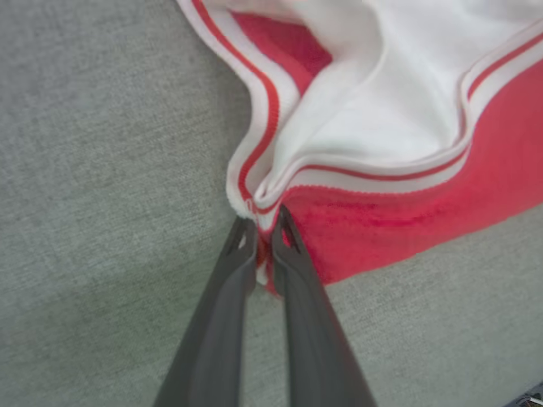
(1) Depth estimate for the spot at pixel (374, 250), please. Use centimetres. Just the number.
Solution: 11.9
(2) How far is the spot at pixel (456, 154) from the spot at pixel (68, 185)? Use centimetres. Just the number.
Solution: 14.8
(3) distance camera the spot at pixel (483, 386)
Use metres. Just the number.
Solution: 0.160
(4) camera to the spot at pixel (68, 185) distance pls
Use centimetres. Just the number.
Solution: 9.2
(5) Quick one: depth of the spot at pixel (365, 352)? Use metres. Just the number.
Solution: 0.131
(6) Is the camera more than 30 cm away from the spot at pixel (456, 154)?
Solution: No.
